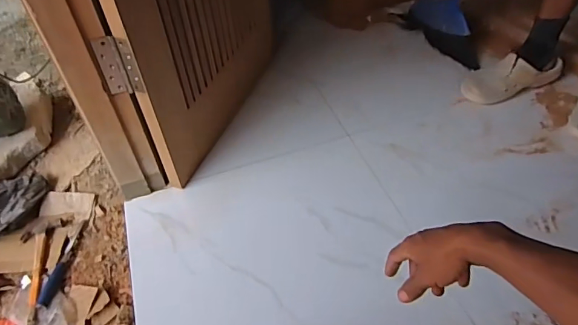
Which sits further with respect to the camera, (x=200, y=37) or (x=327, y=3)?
(x=327, y=3)

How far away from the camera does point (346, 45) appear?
60.34 inches

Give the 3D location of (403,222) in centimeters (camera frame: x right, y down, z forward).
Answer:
(23.8, 12.4, 94.1)

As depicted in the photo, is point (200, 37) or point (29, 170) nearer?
point (200, 37)

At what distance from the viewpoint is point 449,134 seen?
113.9 centimetres

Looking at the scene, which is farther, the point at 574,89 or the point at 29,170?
the point at 574,89

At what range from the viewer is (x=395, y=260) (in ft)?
2.037

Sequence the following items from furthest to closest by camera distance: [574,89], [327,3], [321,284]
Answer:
[327,3]
[574,89]
[321,284]

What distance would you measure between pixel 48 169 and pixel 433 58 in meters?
1.179

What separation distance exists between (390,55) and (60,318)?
3.941ft

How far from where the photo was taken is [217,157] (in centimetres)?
114.0

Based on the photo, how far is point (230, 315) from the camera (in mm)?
849

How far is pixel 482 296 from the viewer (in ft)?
2.758

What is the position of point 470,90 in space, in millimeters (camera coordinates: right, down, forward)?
(492, -197, 1227)

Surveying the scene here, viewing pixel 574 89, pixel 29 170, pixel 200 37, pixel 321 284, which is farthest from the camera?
pixel 574 89

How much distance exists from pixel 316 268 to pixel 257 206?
19.9cm

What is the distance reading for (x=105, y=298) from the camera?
0.912 meters

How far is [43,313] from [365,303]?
64.7 centimetres

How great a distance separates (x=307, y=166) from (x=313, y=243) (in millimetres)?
201

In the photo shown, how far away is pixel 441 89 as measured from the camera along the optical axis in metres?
1.276

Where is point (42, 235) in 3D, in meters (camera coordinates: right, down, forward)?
(-0.585, 0.173, 1.016)

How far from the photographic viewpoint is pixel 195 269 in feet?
3.030

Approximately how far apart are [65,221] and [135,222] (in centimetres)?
19.8
